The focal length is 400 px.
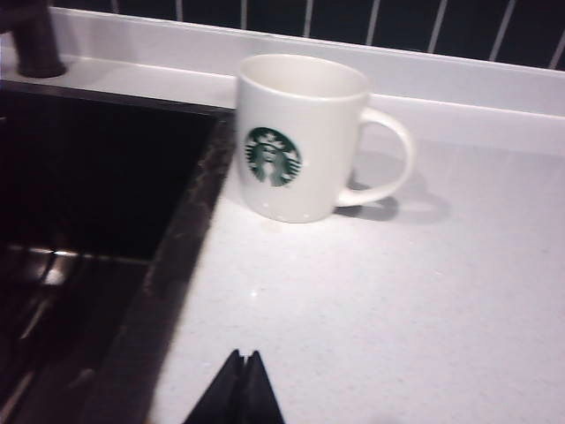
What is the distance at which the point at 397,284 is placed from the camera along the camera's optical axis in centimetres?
23.9

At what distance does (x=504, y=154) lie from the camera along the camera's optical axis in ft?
1.356

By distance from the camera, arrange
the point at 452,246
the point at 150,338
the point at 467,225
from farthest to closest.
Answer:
1. the point at 467,225
2. the point at 452,246
3. the point at 150,338

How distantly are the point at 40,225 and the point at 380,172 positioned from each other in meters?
0.401

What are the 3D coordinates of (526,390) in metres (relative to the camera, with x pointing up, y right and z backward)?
(-0.085, 0.113, -0.190)

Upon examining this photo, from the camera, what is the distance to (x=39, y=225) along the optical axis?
480 millimetres

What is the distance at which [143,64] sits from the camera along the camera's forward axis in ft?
1.661

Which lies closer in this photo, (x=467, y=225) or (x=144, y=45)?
(x=467, y=225)

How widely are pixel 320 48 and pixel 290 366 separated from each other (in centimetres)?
40.5

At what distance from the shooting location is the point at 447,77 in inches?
19.63

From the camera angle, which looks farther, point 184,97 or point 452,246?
point 184,97

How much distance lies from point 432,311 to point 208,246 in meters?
0.136

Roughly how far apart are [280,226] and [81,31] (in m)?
0.397

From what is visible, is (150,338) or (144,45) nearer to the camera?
(150,338)

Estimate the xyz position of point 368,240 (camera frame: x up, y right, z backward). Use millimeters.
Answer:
(-20, 55, -271)

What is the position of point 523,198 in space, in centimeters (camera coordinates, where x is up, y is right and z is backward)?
(1.1, 19.9, -34.2)

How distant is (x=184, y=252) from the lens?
236 mm

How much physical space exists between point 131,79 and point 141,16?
0.087 meters

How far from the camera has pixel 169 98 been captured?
1.426 feet

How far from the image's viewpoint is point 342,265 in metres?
0.248

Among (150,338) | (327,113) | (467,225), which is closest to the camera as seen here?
(150,338)

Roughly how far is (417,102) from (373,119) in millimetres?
302

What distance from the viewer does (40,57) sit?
43.3 centimetres
